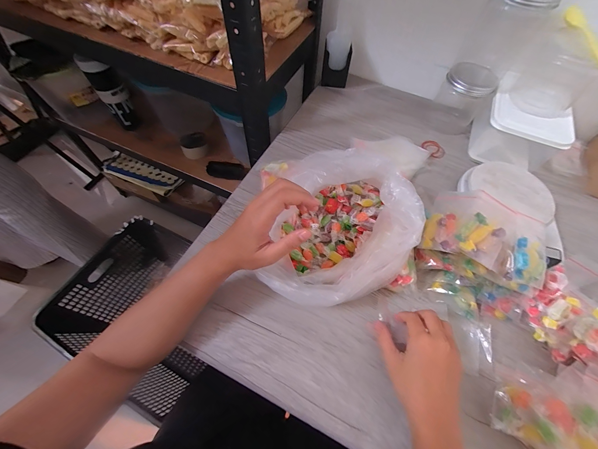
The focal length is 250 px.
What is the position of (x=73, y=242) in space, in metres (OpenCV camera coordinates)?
(-1.015, 0.079, 1.146)

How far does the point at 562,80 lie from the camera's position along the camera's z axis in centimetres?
43.8

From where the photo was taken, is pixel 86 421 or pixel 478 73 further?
pixel 478 73

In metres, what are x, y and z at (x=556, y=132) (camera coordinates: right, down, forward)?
(0.436, -0.155, 0.432)

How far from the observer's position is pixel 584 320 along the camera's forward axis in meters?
0.315

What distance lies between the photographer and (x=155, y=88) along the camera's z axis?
2.641 feet

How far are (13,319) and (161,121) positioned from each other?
42.88 inches

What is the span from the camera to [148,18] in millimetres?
460

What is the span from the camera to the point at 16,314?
1134mm

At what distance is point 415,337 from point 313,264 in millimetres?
158

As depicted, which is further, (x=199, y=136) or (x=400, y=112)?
(x=199, y=136)

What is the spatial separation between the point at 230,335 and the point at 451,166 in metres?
0.499

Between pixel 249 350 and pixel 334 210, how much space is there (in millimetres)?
237

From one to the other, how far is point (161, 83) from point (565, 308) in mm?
1051

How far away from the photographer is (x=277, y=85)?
52.1 centimetres

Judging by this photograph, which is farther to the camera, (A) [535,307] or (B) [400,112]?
(B) [400,112]

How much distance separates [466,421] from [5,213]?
1298 mm

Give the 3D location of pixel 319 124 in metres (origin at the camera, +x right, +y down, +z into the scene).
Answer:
(0.044, -0.213, 0.544)

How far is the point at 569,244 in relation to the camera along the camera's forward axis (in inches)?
16.57

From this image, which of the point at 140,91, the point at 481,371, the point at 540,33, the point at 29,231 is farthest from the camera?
the point at 29,231

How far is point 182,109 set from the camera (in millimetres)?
885

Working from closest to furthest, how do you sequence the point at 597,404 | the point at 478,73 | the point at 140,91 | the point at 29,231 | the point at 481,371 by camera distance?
the point at 597,404
the point at 481,371
the point at 478,73
the point at 140,91
the point at 29,231

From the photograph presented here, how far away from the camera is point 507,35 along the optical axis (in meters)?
0.420
